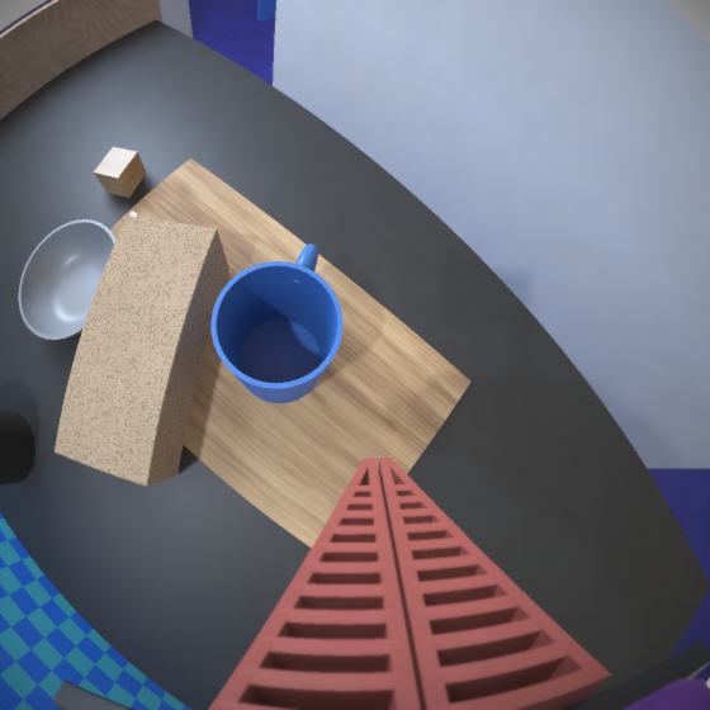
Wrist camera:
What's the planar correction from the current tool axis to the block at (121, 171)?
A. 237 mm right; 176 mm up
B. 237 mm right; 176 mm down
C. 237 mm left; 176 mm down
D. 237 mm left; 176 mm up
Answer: D. 237 mm left; 176 mm up
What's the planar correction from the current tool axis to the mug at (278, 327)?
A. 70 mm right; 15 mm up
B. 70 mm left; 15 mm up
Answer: B. 70 mm left; 15 mm up
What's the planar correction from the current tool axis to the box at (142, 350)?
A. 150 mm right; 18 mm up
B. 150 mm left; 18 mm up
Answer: B. 150 mm left; 18 mm up
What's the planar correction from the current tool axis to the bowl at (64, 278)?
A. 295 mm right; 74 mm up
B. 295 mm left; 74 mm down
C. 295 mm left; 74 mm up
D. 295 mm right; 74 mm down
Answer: C. 295 mm left; 74 mm up
